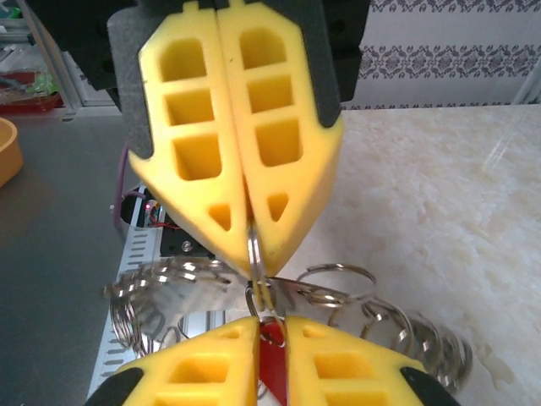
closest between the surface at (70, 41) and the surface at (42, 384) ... surface at (70, 41)
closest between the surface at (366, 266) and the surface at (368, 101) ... surface at (366, 266)
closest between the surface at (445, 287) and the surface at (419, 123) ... surface at (445, 287)
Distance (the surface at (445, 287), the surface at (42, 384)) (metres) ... 0.449
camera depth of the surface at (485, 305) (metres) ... 0.388
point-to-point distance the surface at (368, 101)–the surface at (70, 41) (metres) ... 0.749
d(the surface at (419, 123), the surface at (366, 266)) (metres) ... 0.388
